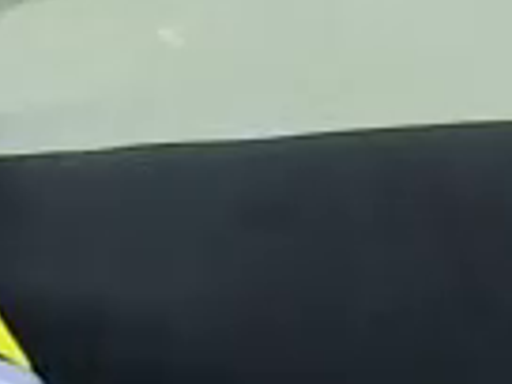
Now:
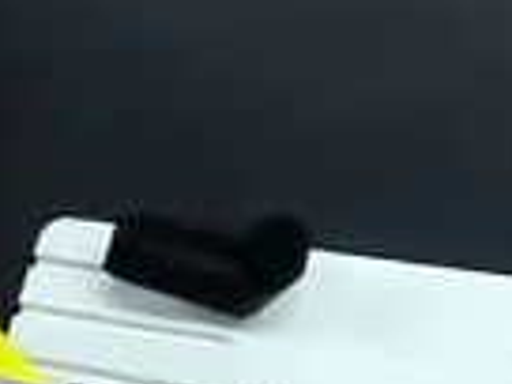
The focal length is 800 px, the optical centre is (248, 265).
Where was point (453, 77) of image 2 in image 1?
[285, 258]
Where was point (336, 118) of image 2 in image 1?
[181, 305]
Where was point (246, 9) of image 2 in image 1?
[146, 219]
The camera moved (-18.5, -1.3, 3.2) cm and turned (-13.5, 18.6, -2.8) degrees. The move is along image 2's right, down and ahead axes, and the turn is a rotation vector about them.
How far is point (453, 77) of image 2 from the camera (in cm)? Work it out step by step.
In image 1: (285, 258)
Lens distortion: too large to triangulate
Estimated depth ≈ 31.8 cm
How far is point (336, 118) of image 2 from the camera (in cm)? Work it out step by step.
In image 1: (181, 305)
Lens distortion: small
Corrected for the turn = (181, 305) rotated by (13.5, -18.6, 2.8) degrees = (-100, 98)
Parallax in x = -100 - 336 = -436 px
Pixels from centre = -100 - 248 = -348 px
Depth = (focal length * move right - pixels from centre * move ahead) / parallax = (800 * (-18.5) - (-348) * 3.2) / (-436) = (-14800 - (-1113.6)) / (-436) = -13686.4 / (-436) = 31.4 cm
